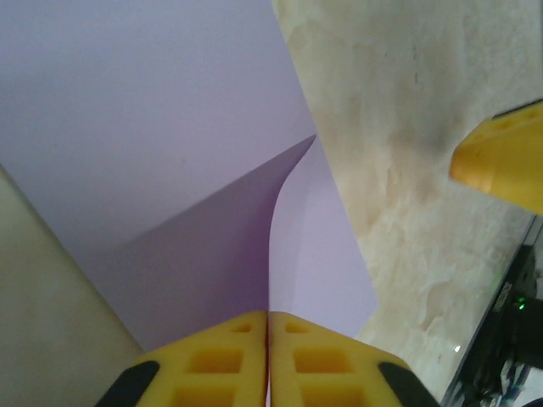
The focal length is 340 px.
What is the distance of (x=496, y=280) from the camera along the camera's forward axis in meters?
0.314

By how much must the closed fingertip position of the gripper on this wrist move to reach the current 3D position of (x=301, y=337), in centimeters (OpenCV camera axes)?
(0.7, -0.5, -2.0)

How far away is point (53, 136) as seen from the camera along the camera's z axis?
0.078 metres

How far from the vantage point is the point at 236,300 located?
0.378ft

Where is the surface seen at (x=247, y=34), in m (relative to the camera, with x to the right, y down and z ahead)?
(-0.006, -0.059, 0.113)

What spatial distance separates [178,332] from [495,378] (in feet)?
1.087

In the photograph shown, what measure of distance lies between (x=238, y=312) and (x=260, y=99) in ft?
0.246

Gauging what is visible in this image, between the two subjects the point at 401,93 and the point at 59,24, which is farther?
the point at 401,93

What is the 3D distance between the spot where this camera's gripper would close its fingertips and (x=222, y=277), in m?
0.025

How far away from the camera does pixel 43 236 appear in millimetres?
78

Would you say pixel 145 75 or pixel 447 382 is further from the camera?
pixel 447 382

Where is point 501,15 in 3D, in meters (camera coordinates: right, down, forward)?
(0.203, -0.165, 0.286)

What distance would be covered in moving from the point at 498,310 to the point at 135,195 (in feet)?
1.120

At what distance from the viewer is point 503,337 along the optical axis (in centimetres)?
30.0

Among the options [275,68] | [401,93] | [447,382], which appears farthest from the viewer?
[447,382]

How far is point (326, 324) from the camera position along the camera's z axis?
0.148 meters

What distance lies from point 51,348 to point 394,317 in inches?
6.57

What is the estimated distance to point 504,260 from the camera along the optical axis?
32.8 centimetres

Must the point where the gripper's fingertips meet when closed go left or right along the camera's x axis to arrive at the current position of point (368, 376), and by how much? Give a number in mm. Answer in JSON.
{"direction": "right", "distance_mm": 18}

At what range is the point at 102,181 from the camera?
8.6 centimetres

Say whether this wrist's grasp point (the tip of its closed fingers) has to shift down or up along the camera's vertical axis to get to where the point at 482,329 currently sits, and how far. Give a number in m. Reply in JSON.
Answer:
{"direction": "down", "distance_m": 0.074}

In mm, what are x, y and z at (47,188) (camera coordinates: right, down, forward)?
(-51, -4, 78)

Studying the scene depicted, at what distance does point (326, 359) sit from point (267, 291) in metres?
0.054

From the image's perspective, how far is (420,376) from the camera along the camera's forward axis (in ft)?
0.704

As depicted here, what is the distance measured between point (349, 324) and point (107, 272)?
0.379ft

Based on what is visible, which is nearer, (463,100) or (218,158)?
(218,158)

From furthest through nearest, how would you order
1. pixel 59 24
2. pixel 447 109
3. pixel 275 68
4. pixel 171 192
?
pixel 447 109
pixel 275 68
pixel 171 192
pixel 59 24
